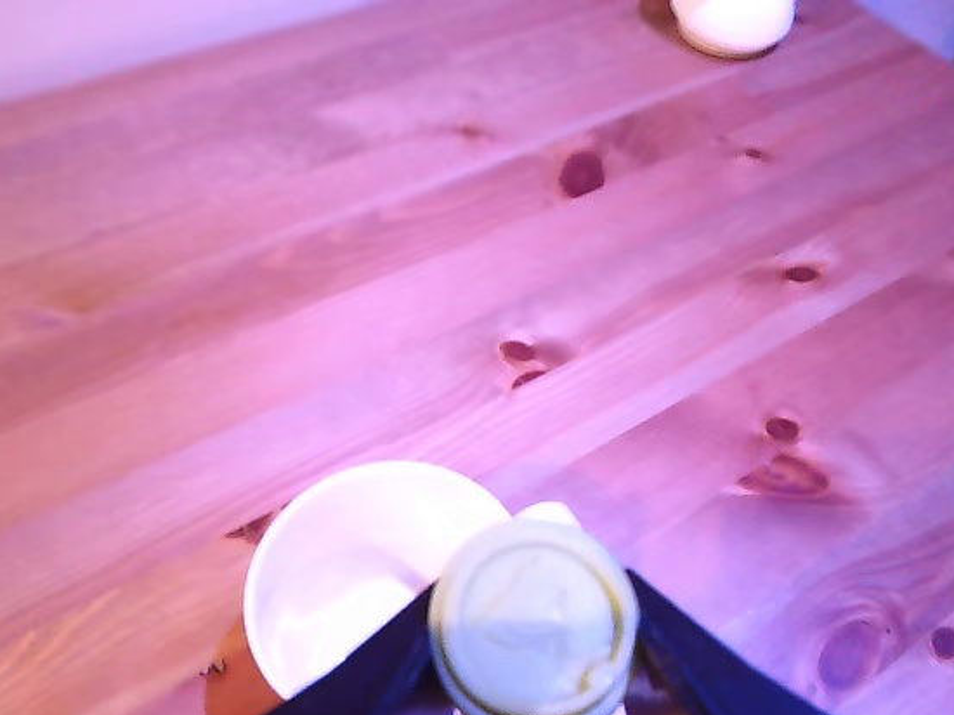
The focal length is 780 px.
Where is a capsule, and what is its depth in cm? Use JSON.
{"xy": [533, 629], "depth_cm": 10.4}
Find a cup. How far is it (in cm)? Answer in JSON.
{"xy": [359, 563], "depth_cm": 28.6}
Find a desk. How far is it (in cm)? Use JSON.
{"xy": [672, 311], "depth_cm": 40.3}
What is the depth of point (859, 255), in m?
0.44
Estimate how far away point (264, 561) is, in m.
0.23
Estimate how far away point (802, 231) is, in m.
0.44
